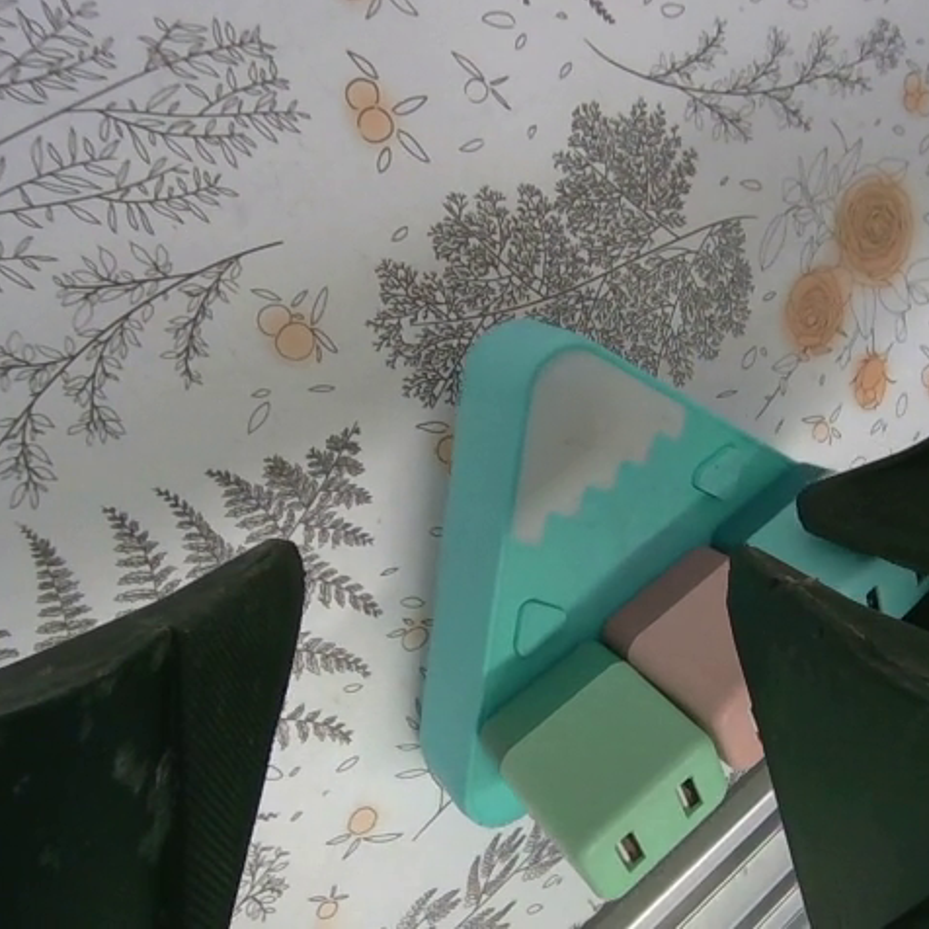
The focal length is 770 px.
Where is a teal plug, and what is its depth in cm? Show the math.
Location: (611, 767)
Edge pixels: (539, 679), (675, 843)
Size in the image = sqrt((675 - 539)^2 + (843 - 679)^2) = 213 px
True size ≈ 4.9 cm
Distance = focal length * true size / size in the image = 770 * 4.9 / 213 = 17.7 cm
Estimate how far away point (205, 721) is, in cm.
10.4
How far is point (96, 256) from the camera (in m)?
0.180
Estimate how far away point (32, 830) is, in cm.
6.8
